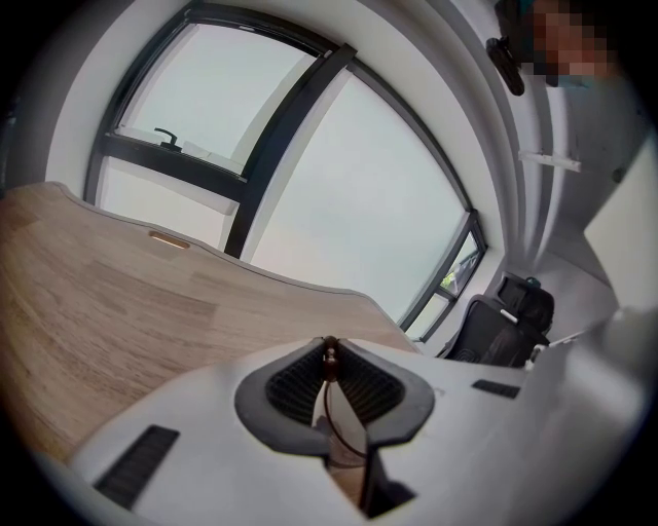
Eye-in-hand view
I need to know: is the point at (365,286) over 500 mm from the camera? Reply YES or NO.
YES
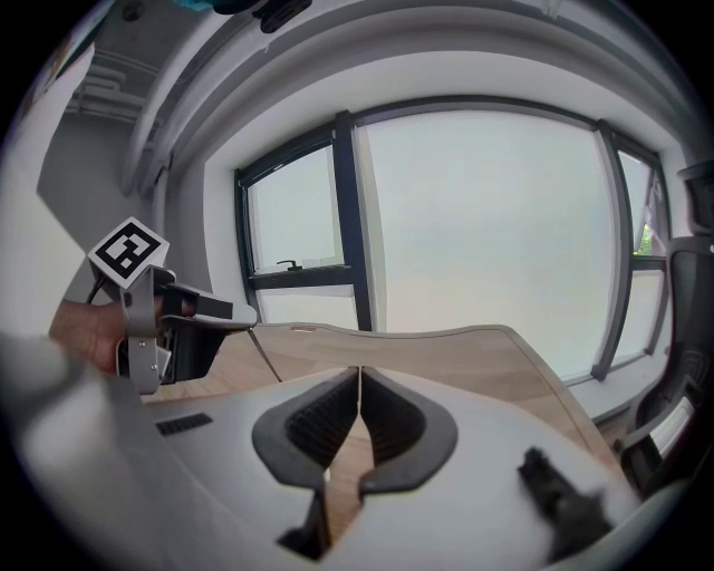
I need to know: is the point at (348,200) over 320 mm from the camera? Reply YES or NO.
YES
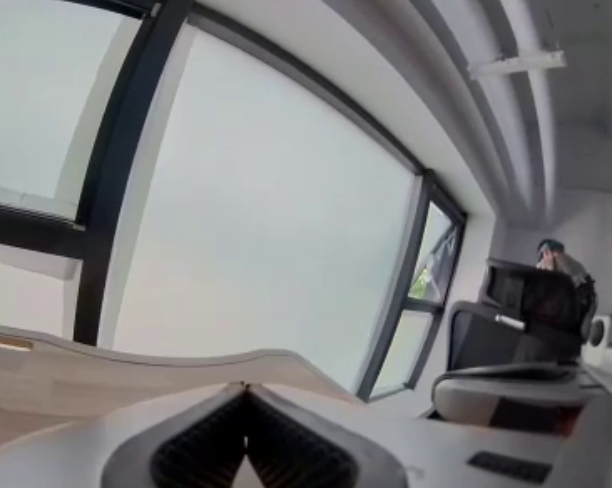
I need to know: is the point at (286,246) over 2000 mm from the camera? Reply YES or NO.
NO
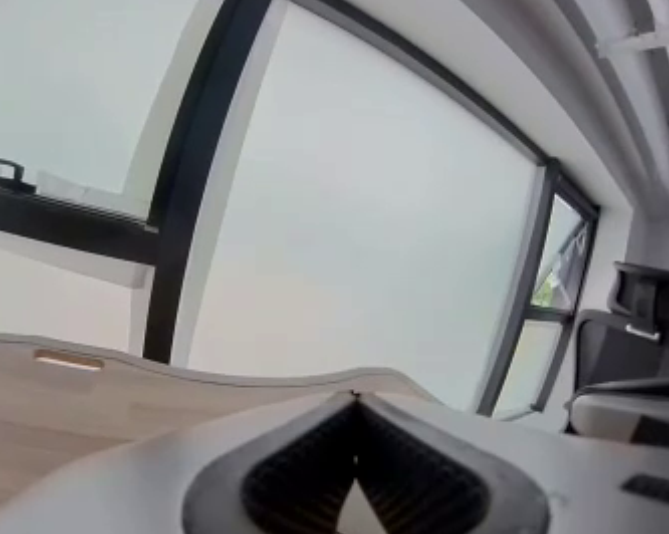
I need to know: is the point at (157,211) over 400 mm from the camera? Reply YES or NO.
YES
